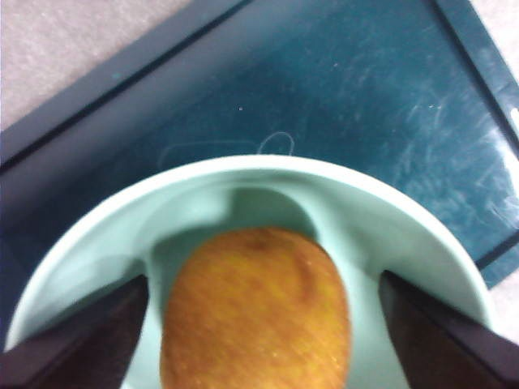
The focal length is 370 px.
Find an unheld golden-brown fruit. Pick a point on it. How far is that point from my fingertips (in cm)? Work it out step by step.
Where the fingertips would meet: pixel (268, 283), depth ≈ 12.3 cm
Unheld golden-brown fruit: pixel (256, 318), depth ≈ 9.6 cm
Ahead = object depth − fingertip depth = 9.6 − 12.3 = -2.7 cm
Right of the fingertips ≈ -0.3 cm
Down from the fingertips ≈ 0.3 cm
Straight-line distance = √(ahead² + right² + down²) = √((-2.7)² + (-0.3)² + 0.3²) = 2.7 cm
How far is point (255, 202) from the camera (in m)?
0.133
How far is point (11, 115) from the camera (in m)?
0.141
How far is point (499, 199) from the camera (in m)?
0.158
